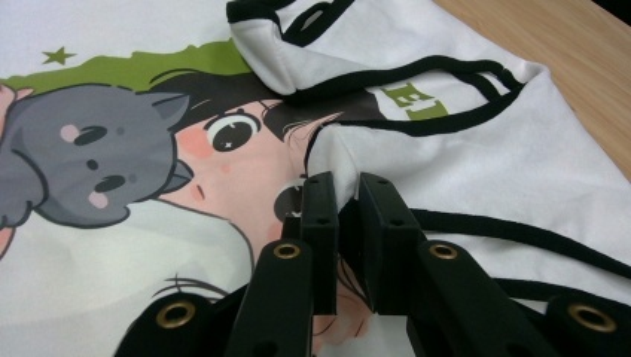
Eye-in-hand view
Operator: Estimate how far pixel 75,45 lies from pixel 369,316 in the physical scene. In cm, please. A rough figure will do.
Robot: 18 cm
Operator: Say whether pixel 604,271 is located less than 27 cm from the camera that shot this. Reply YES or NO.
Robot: YES
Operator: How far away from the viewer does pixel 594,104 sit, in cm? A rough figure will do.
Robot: 22 cm
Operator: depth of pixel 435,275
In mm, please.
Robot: 62 mm
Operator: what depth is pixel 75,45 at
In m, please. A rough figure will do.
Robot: 0.15 m
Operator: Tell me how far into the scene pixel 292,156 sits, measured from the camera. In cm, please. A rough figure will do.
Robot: 14 cm
